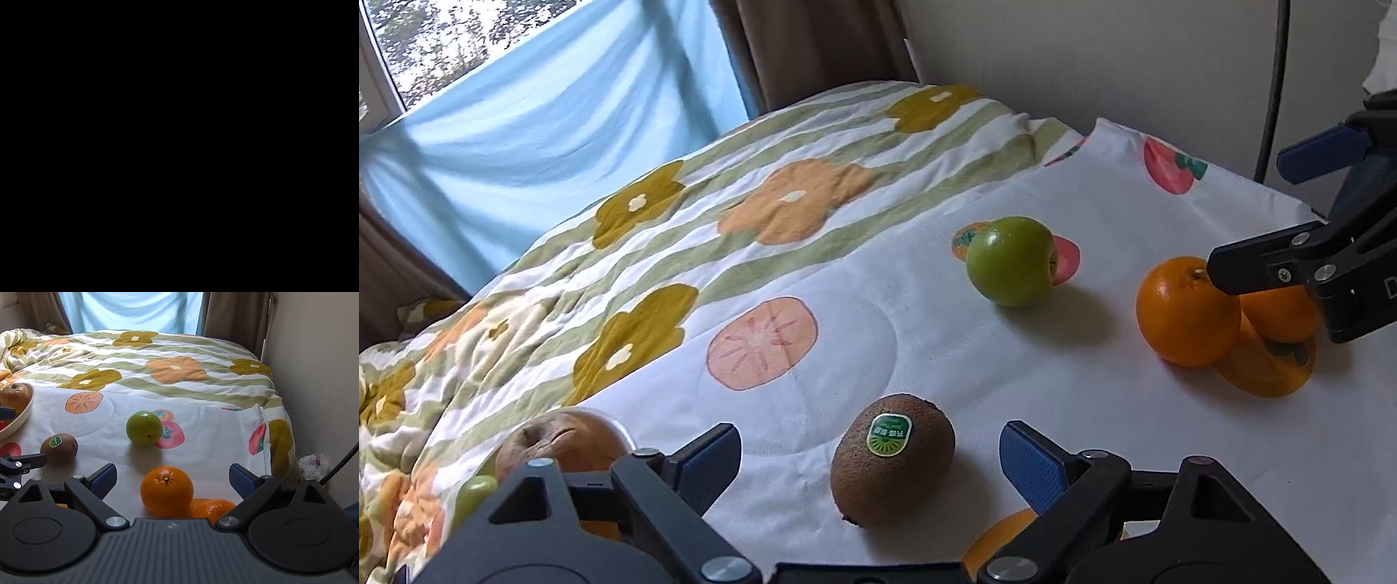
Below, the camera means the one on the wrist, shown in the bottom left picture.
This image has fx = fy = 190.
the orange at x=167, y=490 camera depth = 0.198 m.
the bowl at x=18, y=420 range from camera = 0.263 m.
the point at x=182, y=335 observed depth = 1.106 m.
